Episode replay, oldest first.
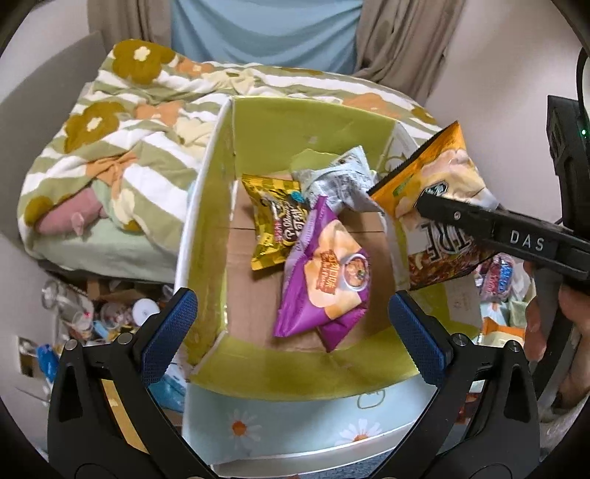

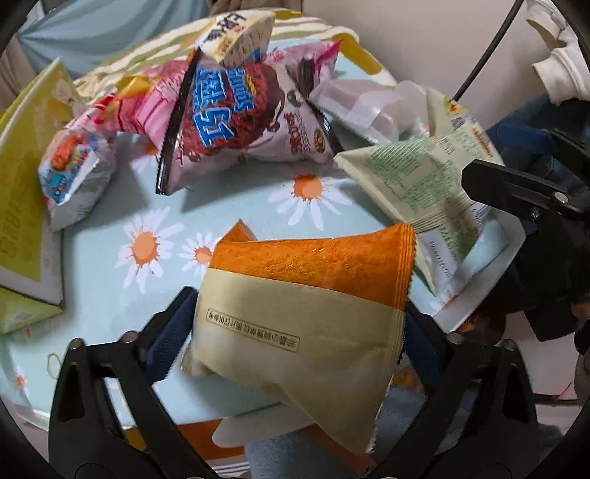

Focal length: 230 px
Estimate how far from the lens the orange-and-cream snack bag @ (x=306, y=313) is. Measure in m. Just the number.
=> 0.076
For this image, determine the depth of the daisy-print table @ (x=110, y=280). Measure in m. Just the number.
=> 0.131
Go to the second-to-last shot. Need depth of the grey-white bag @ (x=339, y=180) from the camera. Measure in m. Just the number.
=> 0.273
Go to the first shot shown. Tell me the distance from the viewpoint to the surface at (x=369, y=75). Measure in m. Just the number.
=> 1.123
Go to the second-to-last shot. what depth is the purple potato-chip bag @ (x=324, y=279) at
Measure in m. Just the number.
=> 0.191
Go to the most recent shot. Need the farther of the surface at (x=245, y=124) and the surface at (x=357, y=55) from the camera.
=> surface at (x=357, y=55)
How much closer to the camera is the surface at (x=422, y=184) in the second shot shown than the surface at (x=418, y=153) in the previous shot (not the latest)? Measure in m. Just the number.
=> 0.063
